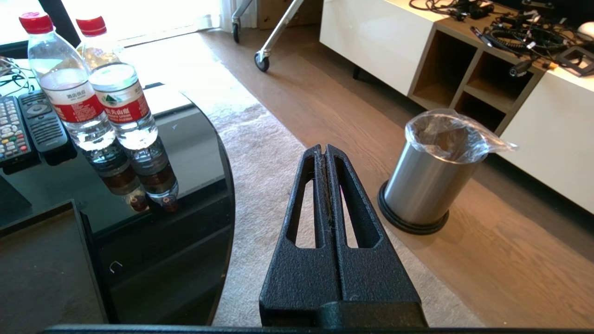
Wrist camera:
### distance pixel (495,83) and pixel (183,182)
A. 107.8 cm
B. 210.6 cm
A

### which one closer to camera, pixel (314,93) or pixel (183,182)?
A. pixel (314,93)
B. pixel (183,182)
B

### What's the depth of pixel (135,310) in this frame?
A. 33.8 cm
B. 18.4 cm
A

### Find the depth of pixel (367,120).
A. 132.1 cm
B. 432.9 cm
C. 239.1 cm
A

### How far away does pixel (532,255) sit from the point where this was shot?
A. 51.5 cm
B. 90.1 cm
B

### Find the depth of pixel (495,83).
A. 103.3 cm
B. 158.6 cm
A

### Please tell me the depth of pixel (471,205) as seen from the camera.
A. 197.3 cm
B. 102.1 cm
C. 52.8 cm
B

